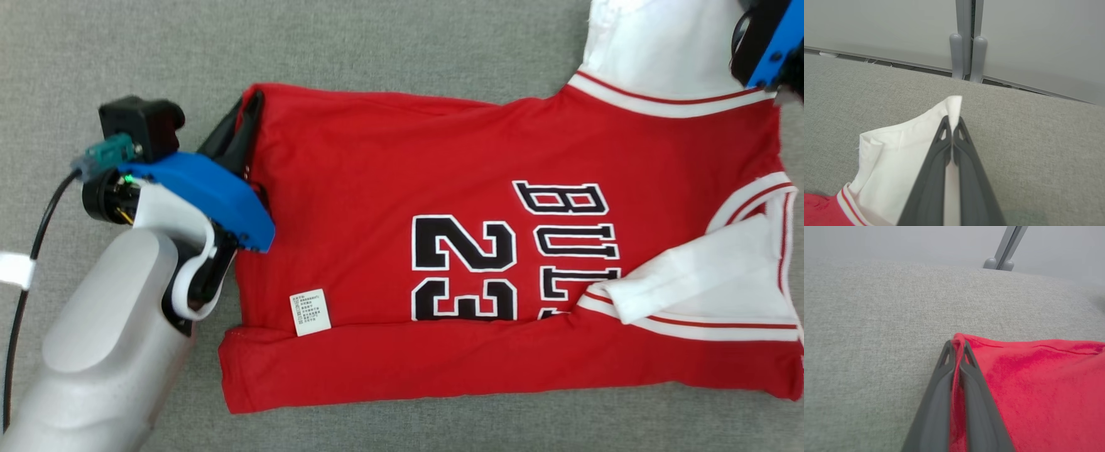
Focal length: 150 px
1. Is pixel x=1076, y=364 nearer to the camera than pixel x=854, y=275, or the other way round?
pixel x=1076, y=364
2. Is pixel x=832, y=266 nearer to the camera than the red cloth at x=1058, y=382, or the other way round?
red cloth at x=1058, y=382
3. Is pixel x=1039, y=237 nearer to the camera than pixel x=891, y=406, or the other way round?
pixel x=891, y=406
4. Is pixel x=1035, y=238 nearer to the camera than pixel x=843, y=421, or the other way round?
pixel x=843, y=421
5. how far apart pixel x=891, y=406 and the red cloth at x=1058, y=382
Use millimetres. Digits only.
134
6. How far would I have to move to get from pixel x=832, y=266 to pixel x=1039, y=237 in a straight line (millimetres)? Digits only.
558
